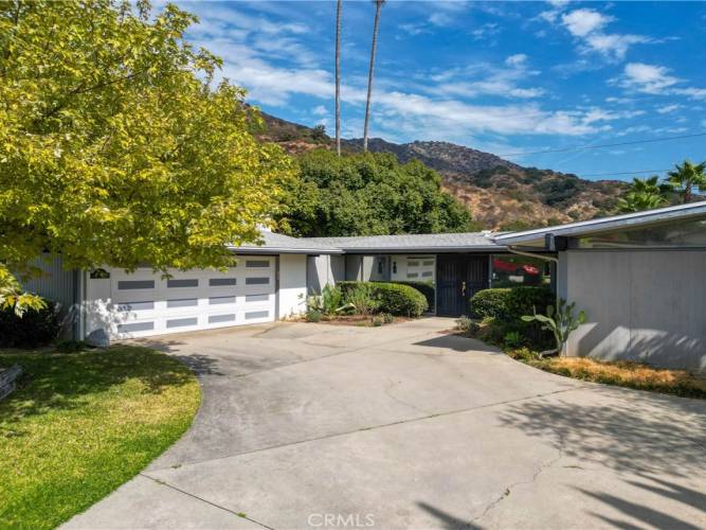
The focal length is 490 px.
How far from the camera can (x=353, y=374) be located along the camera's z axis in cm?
908

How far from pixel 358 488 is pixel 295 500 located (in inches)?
23.1

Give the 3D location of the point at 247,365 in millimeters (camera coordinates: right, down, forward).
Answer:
(-2090, 1987, 9934)

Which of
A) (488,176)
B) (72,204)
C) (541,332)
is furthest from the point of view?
(488,176)

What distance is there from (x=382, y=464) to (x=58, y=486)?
299 cm

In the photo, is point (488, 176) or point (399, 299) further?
point (488, 176)

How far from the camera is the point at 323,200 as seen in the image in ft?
93.0

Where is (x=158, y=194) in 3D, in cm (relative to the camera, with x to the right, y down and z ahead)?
(-250, -91, 650)

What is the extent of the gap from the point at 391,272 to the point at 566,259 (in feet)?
30.6

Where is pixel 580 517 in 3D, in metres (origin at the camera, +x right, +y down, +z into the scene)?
(1.86, 2.06, 3.93)

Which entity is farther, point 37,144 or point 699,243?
point 699,243

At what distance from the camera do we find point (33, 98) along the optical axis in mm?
5439

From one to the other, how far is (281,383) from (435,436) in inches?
136

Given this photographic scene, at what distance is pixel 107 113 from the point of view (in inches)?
263

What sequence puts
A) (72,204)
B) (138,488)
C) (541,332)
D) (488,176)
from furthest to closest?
(488,176) → (541,332) → (72,204) → (138,488)

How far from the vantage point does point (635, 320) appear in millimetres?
9481

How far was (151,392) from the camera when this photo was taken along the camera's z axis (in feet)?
25.8

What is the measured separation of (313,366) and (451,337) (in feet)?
15.6

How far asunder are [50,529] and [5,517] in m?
0.47

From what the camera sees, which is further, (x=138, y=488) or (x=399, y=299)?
(x=399, y=299)

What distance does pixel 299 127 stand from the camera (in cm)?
7408

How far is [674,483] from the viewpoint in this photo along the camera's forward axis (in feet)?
14.7

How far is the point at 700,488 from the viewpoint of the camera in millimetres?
4373
